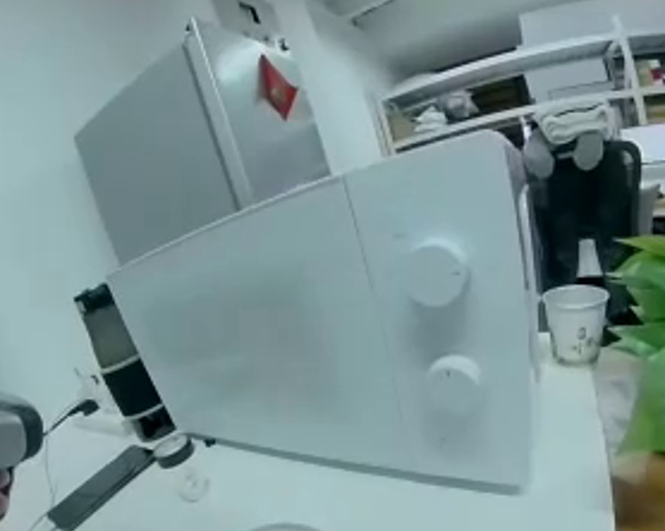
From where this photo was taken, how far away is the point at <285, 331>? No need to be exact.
12 in
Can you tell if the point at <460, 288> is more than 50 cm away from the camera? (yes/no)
no
